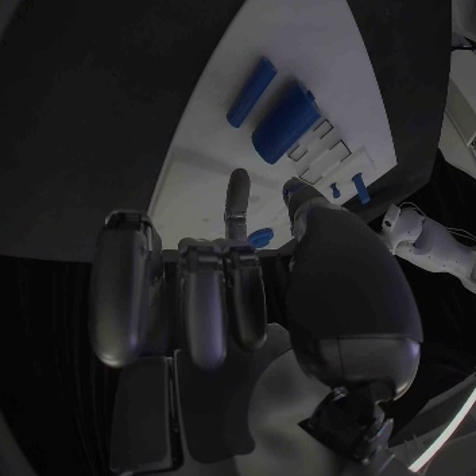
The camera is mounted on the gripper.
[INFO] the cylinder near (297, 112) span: 61 millimeters.
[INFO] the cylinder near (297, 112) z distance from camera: 132 millimeters.
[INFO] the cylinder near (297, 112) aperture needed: 29 millimeters.
